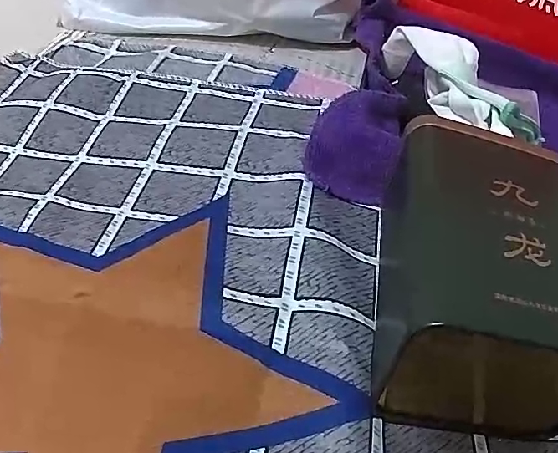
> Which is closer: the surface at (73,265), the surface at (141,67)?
The surface at (73,265)
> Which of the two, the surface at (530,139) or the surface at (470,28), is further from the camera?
The surface at (470,28)
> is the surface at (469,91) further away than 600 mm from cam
No
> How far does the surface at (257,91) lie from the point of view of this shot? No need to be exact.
329 mm
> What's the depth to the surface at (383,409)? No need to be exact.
174 mm
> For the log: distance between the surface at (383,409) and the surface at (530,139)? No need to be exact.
223 mm
